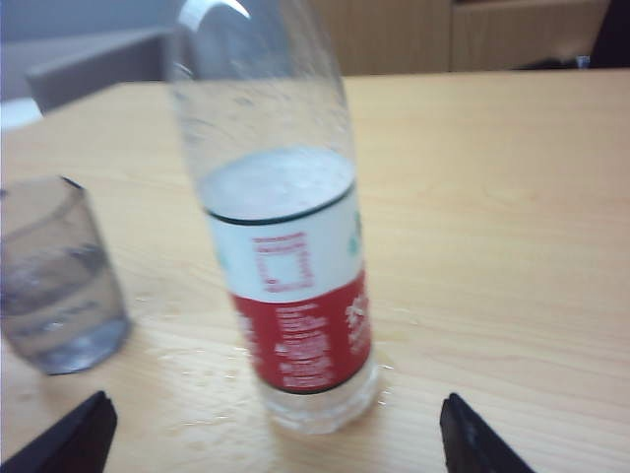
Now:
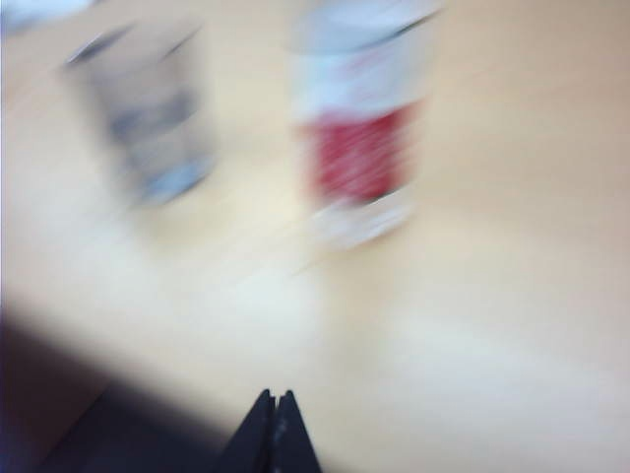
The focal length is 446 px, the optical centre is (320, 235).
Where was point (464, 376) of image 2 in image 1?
out of view
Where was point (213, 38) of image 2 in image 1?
[151, 156]
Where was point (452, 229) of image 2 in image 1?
[436, 412]
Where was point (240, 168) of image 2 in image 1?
[165, 328]
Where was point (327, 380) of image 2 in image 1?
out of view
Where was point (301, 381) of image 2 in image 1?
out of view
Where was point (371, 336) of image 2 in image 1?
out of view
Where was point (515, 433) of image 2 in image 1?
out of view
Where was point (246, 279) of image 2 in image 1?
out of view
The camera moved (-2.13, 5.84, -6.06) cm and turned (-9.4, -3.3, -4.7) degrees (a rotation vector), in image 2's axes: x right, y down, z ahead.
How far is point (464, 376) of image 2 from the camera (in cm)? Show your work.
Same point in image 1: out of view, so can't triangulate
Depth by eye ≈ 21.4 cm
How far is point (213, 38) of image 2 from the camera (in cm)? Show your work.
Same point in image 1: (151, 156)
Lens distortion: small
With the camera's turn undone = (151, 156) rotated by (9.4, 3.3, 4.7) degrees = (183, 67)
Disparity in x = 183 - 213 = -30 px
Pixels from centre = 183 - 320 = -137 px
Depth = (focal length · move right - pixels from centre · move ahead) / disparity = (446 · (-2.13) - (-137) · (-6.06)) / (-30) = (-949.98 - 830.22) / (-30) = -1780.2 / (-30) = 59.3 cm
